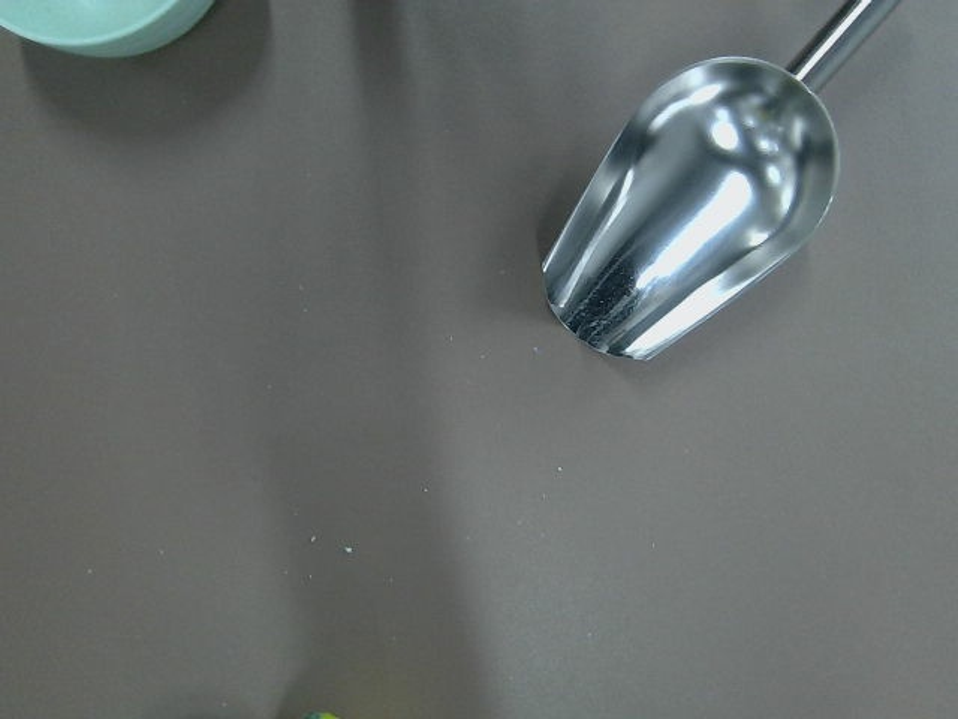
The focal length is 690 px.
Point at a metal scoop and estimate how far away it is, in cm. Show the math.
Location: (689, 210)
Edge pixels: (649, 98), (813, 230)
Apparent size = √((813 - 649)² + (230 - 98)²) = 211 px
Physical size ≈ 9.9 cm
Distance from the camera = focal length × physical size / apparent size = 690 × 9.9 / 211 = 32.4 cm
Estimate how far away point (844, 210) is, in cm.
35.4
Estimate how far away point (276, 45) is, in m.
0.36
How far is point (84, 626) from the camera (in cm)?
37.4
